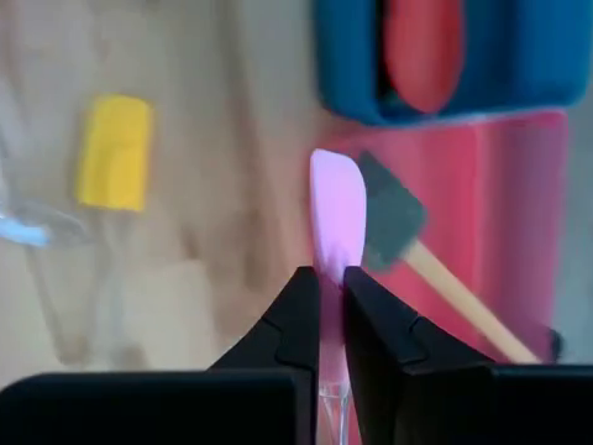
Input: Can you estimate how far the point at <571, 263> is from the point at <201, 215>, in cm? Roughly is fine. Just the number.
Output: 227
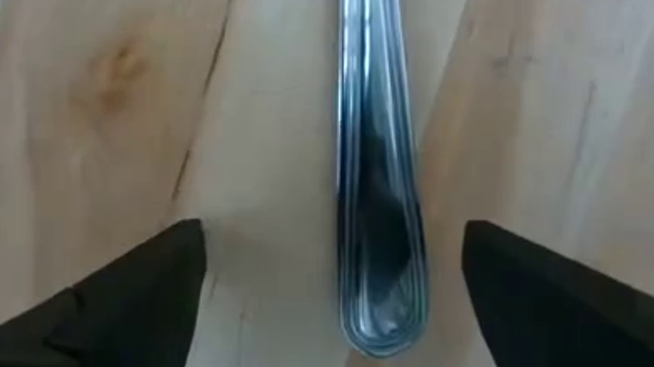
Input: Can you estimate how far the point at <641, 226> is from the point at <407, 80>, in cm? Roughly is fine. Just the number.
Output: 6
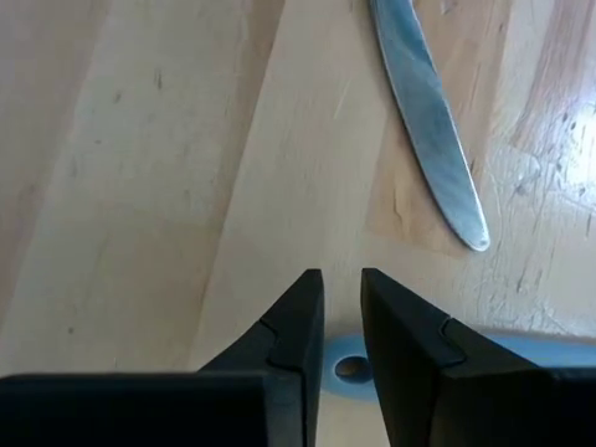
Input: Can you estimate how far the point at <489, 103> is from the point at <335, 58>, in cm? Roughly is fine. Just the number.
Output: 6
